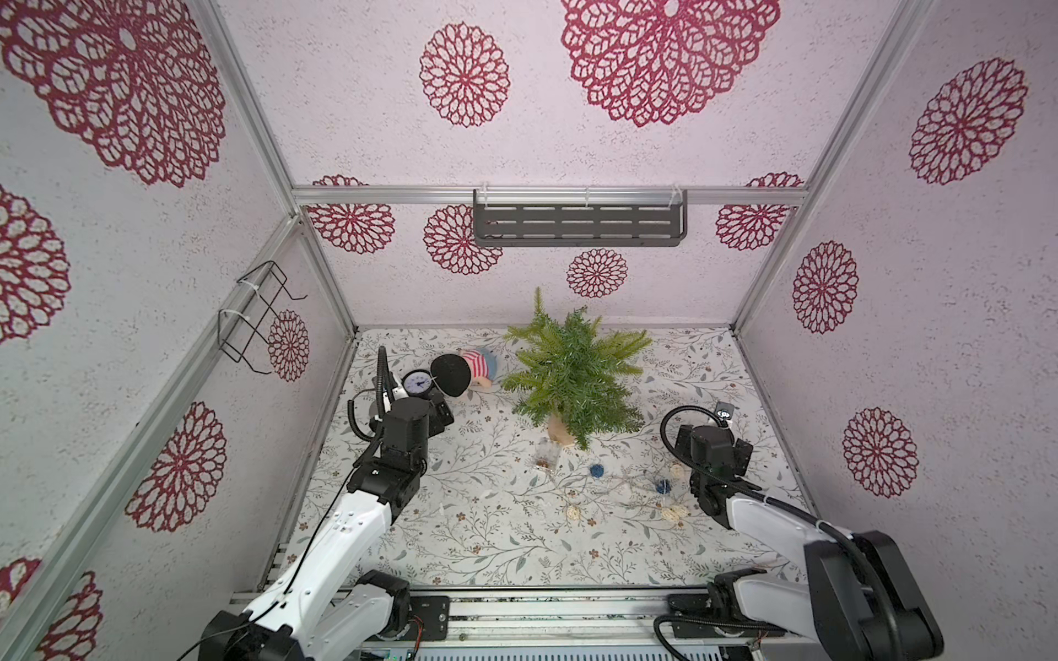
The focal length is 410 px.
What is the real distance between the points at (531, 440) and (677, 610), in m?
0.45
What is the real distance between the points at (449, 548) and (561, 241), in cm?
71.3
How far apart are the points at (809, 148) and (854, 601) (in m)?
0.89
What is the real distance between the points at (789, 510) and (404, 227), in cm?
97.7
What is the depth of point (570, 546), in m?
0.84
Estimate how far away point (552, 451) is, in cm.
97.1
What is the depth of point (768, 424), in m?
1.03
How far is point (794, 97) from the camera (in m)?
0.82
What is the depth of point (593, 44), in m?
0.74
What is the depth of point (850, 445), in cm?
86.6
